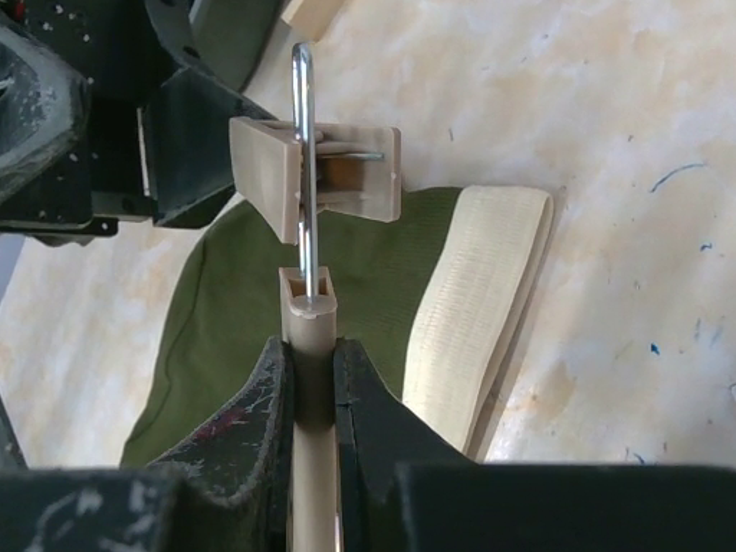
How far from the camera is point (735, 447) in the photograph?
0.18 m

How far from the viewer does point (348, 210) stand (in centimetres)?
14.0

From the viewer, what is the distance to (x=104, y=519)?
32 mm

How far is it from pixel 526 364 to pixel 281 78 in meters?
0.26

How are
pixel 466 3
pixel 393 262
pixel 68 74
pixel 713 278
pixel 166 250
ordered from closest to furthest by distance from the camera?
pixel 68 74 → pixel 713 278 → pixel 393 262 → pixel 466 3 → pixel 166 250

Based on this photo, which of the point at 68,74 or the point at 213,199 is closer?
the point at 68,74

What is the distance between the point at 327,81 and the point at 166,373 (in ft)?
0.69

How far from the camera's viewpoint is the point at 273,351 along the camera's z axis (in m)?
0.13

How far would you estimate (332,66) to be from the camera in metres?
0.36

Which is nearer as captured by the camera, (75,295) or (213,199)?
(213,199)

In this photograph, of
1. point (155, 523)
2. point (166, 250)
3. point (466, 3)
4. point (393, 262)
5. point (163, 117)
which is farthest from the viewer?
point (166, 250)

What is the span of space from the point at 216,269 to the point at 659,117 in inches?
10.52

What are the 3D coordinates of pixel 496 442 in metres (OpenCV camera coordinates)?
(0.047, 0.061, 0.230)

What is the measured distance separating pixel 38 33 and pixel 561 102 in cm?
19.7

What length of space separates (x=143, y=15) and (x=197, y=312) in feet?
0.67

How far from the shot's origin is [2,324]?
27.37 inches

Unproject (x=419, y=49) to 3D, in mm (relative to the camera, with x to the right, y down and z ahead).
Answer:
(26, -115, 315)

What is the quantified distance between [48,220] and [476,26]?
206mm

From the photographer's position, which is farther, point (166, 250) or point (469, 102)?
point (166, 250)

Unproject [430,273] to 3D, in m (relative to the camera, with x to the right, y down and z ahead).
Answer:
(0.025, -0.001, 0.256)

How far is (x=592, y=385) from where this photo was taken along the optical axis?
0.21 m

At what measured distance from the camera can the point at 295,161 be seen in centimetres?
12.8

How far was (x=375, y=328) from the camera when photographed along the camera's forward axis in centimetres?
27.9
